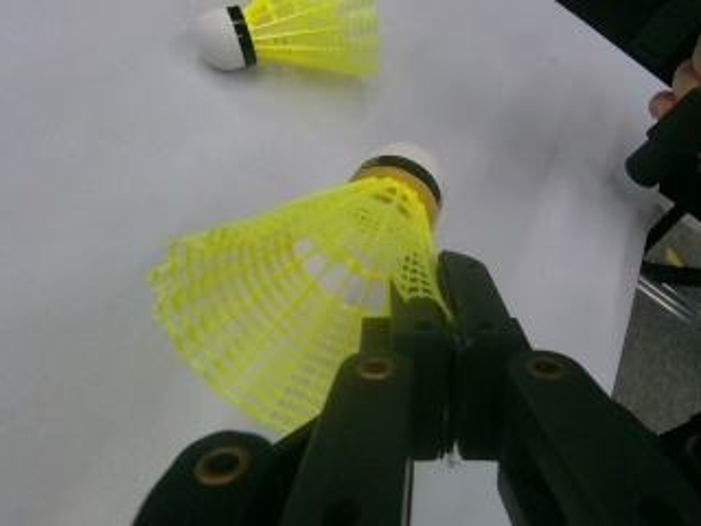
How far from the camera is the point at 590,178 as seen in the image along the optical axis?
292mm

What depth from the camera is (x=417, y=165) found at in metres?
0.112

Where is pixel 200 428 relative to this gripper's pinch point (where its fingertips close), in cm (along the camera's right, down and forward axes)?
(-6.9, 4.8, 5.1)

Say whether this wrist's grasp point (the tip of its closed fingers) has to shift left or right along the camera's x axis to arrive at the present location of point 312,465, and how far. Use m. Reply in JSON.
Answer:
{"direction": "left", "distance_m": 0.023}

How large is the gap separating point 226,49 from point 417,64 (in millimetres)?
121

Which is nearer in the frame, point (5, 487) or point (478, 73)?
point (5, 487)

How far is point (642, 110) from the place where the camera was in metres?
0.347

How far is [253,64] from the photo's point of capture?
248mm

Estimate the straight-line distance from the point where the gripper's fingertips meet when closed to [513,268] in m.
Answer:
0.142

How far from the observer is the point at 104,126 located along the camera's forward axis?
206 millimetres

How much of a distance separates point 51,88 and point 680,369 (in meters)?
1.432

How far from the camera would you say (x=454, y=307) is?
0.090m

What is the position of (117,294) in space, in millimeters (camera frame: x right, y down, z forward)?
(-83, 11, 176)

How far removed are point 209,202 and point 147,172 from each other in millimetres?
27

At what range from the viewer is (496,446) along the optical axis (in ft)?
0.250

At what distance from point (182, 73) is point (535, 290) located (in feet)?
0.665

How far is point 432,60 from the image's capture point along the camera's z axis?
29.7cm

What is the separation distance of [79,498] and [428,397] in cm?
12.4

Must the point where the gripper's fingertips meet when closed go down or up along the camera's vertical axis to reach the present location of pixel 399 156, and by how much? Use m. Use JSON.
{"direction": "up", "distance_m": 0.033}

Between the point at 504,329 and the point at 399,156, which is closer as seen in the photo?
the point at 504,329

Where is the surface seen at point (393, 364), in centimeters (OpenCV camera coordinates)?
(0.7, 1.5, 7.2)

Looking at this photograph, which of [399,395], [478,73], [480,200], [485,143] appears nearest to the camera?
[399,395]

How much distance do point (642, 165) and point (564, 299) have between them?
0.104m

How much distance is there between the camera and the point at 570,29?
1.206 ft

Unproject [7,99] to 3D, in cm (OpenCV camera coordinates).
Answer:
(-13.5, -6.5, 19.8)

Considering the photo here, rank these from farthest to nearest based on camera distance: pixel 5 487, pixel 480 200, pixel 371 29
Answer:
pixel 480 200 > pixel 371 29 > pixel 5 487

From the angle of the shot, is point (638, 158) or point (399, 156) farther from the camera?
point (638, 158)
